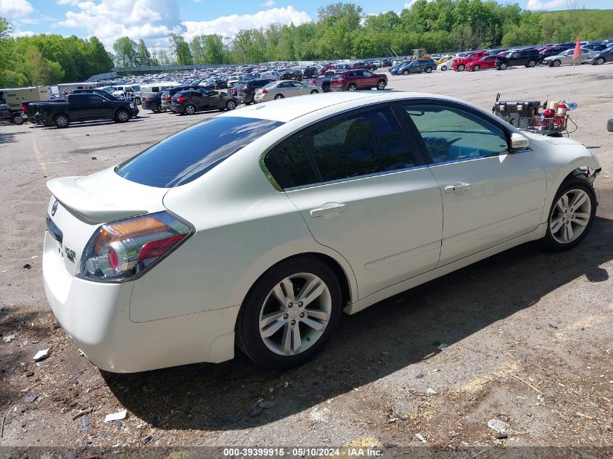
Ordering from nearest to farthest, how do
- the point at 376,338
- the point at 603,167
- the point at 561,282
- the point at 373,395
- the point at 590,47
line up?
the point at 373,395
the point at 376,338
the point at 561,282
the point at 603,167
the point at 590,47

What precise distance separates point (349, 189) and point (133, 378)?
6.18ft

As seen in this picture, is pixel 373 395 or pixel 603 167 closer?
pixel 373 395

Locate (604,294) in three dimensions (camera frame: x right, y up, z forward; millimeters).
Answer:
(2391, -524, 3881)

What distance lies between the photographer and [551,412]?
2627 mm

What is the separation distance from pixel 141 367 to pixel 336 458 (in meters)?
1.16

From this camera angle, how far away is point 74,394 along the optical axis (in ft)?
10.0

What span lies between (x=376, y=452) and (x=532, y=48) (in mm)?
56861

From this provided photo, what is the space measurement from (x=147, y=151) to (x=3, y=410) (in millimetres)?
1992

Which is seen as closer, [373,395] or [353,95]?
[373,395]

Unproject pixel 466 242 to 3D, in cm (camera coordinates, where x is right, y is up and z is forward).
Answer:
(125, -10, 377)

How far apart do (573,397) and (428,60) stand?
62403 mm

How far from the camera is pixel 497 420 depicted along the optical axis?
103 inches

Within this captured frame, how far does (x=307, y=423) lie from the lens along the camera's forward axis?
267cm

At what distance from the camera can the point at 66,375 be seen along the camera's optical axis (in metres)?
3.26

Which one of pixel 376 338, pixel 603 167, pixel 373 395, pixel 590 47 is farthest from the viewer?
pixel 590 47

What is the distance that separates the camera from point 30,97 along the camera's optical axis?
3194 centimetres

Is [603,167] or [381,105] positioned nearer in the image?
[381,105]

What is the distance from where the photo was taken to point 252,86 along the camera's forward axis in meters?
31.8

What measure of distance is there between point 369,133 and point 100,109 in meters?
26.1

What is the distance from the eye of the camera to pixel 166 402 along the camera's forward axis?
2932 mm

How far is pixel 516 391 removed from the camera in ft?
9.25

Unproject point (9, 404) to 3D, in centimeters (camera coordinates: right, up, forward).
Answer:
(-184, -108, 299)
